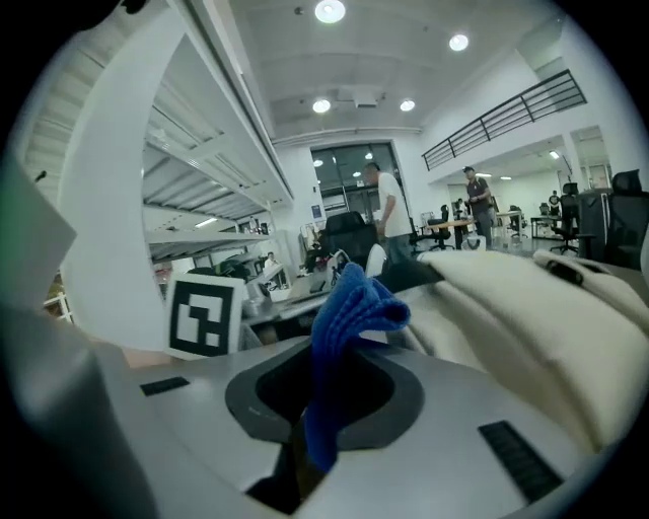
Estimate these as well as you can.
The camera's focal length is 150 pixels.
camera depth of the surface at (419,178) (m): 5.2
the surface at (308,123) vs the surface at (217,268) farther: surface at (308,123)
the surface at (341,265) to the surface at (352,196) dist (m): 5.2
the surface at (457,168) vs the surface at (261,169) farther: surface at (457,168)
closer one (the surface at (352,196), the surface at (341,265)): surface at (341,265)
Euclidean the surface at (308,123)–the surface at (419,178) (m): 4.8
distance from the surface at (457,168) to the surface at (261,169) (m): 6.0
